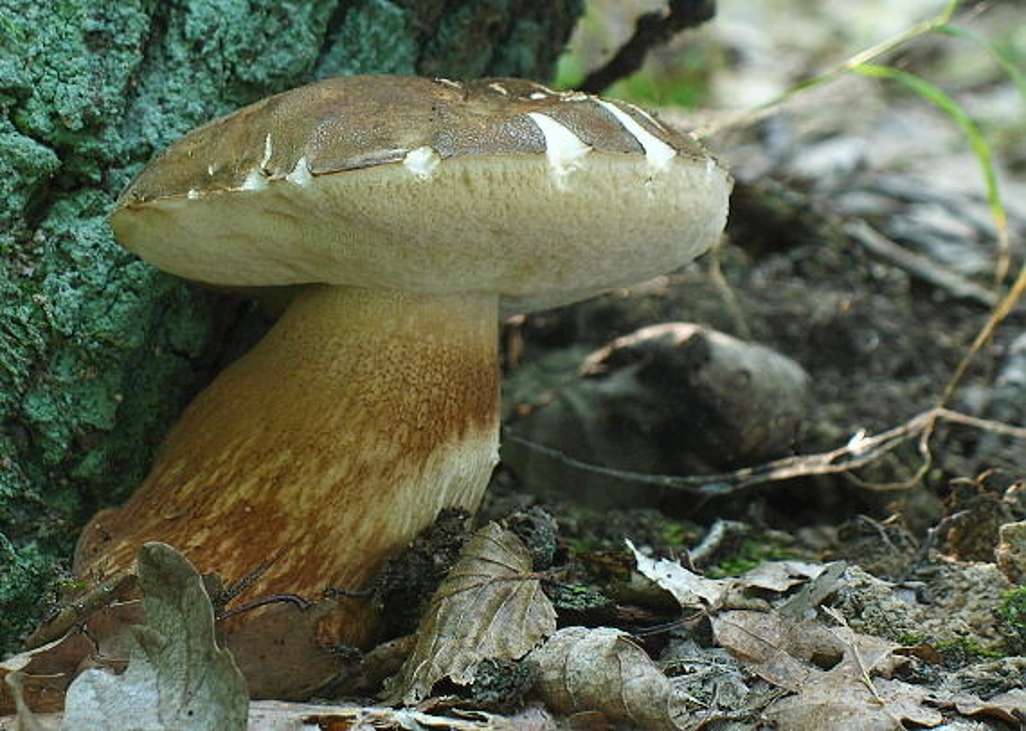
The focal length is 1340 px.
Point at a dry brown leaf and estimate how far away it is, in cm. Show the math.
Pixel: (477, 616)
Opposite edges: (405, 701), (528, 555)
Apparent span = √((528 - 405)² + (701 - 555)²) = 191 px
True span ≈ 3.5 cm
Depth = focal length × true span / apparent span = 1340 × 3.5 / 191 = 24.6 cm
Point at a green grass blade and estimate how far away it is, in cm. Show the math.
Pixel: (958, 119)
Opposite edges: (872, 63), (1007, 225)
Apparent span = √((1007 - 872)² + (225 - 63)²) = 211 px
True span ≈ 5.8 cm
Depth = focal length × true span / apparent span = 1340 × 5.8 / 211 = 36.8 cm
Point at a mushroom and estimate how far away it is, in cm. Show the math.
Pixel: (384, 303)
Opposite edges: (108, 573), (589, 98)
Apparent span = √((589 - 108)² + (573 - 98)²) = 676 px
True span ≈ 12.6 cm
Depth = focal length × true span / apparent span = 1340 × 12.6 / 676 = 25.0 cm
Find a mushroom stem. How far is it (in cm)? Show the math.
Pixel: (324, 445)
Opposite edges: (80, 575), (494, 341)
Apparent span = √((494 - 80)² + (575 - 341)²) = 476 px
True span ≈ 9.3 cm
Depth = focal length × true span / apparent span = 1340 × 9.3 / 476 = 26.2 cm
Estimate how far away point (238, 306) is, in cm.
30.1
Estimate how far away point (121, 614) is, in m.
0.230
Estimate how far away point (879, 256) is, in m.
0.489
